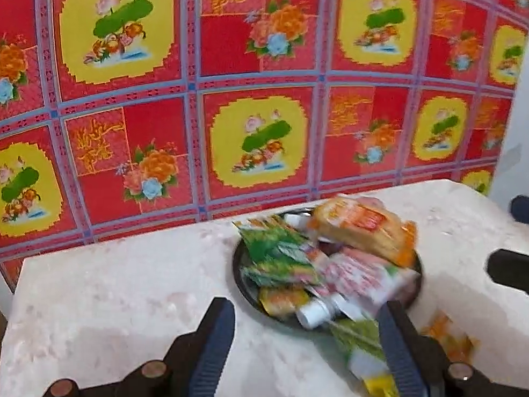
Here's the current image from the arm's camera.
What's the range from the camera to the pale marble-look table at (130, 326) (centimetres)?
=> 23.8 centimetres
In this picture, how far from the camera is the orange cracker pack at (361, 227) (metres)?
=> 0.279 metres
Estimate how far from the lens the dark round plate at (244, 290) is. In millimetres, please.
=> 262 millimetres
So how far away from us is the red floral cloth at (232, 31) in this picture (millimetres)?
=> 286 millimetres
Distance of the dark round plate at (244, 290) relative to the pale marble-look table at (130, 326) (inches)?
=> 4.1 inches
